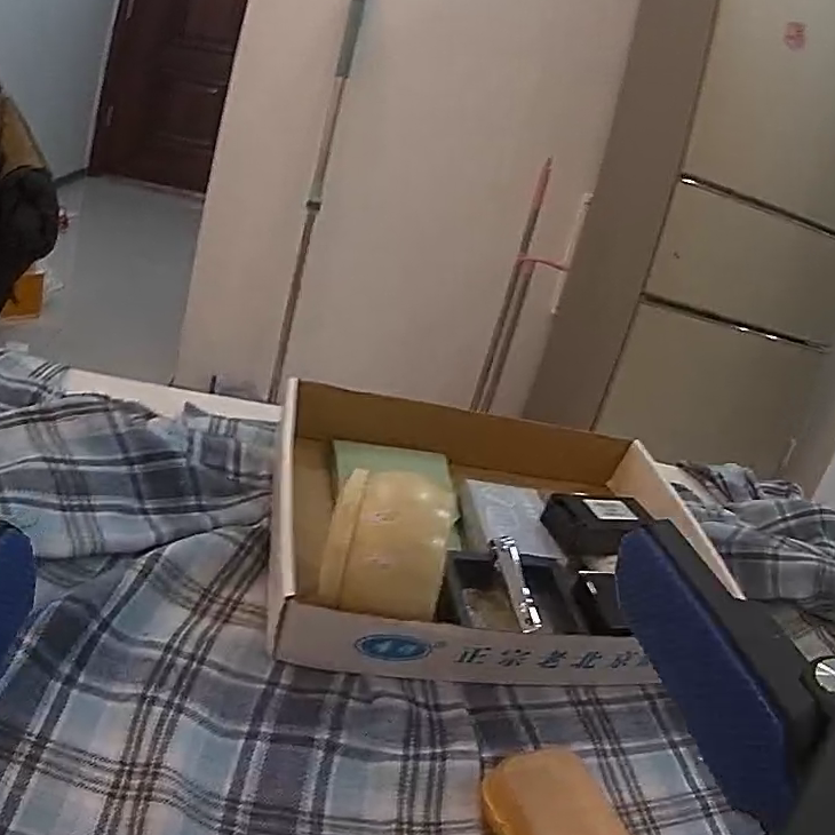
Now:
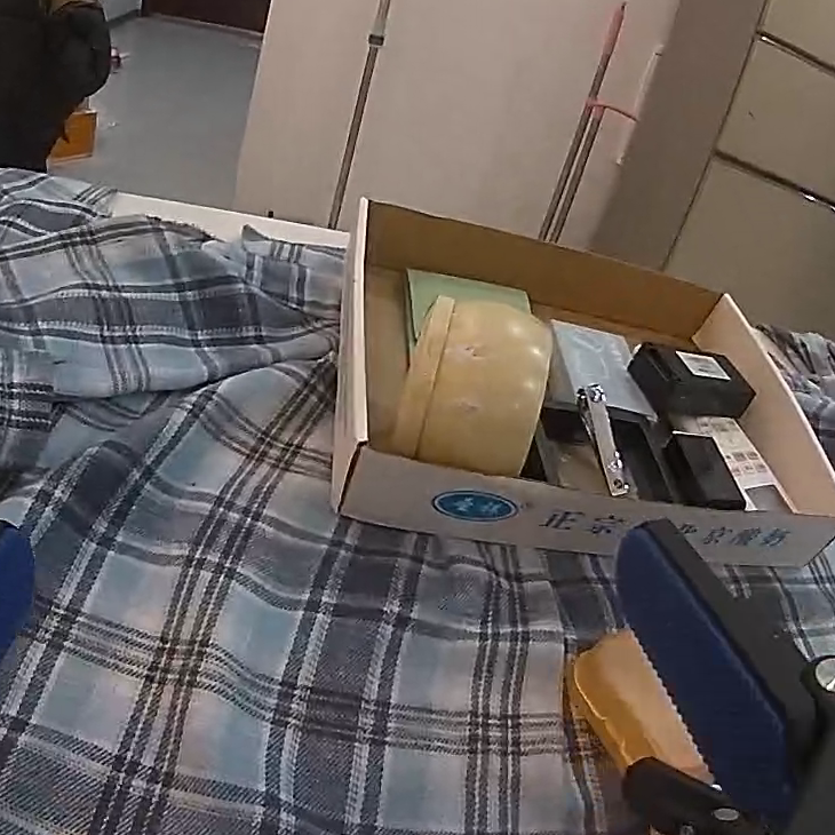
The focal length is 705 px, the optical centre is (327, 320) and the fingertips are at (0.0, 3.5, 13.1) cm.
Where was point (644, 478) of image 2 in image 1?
[554, 614]
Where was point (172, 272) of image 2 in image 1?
[121, 448]
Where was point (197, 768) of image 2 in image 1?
out of view
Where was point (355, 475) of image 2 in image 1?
[285, 624]
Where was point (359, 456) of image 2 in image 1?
[287, 608]
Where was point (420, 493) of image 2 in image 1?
[344, 638]
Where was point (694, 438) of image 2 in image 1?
[601, 575]
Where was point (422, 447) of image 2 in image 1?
[343, 599]
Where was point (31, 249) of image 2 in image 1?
out of view
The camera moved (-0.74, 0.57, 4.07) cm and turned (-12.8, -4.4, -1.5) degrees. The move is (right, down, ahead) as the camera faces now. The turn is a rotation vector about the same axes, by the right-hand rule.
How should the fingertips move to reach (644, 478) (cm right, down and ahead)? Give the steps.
Match in image 1: (554, 614)
Lens distortion: too large to triangulate
Depth: about 28.6 cm
Right of the camera: about 14.1 cm
Down from the camera: about 7.0 cm
From the fingertips = (right, down, depth) - fingertips = (14.1, 7.0, 28.6) - (0.0, 3.5, 13.1) = (14.1, 3.5, 15.5) cm
Between the fingers? no
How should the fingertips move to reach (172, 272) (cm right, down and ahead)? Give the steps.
Match in image 1: (121, 448)
Lens distortion: too large to triangulate
Depth: about 31.8 cm
Right of the camera: about -7.2 cm
Down from the camera: about -2.2 cm
From the fingertips = (right, down, depth) - fingertips = (-7.2, -2.2, 31.8) - (0.0, 3.5, 13.1) = (-7.2, -5.7, 18.7) cm
Between the fingers? no
